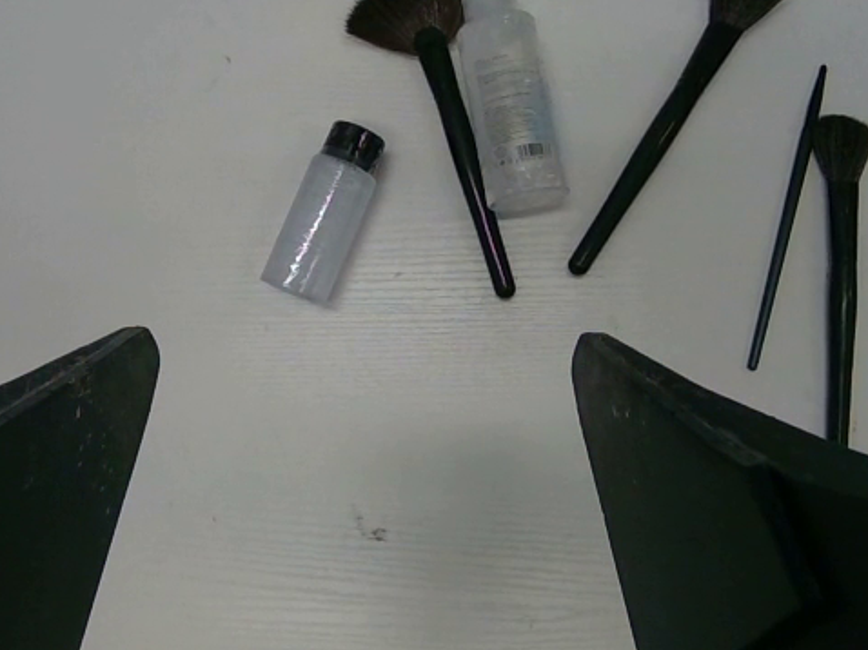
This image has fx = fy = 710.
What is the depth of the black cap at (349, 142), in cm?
34.9
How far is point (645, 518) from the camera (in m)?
0.109
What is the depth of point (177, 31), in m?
0.406
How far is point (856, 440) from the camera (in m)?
0.328
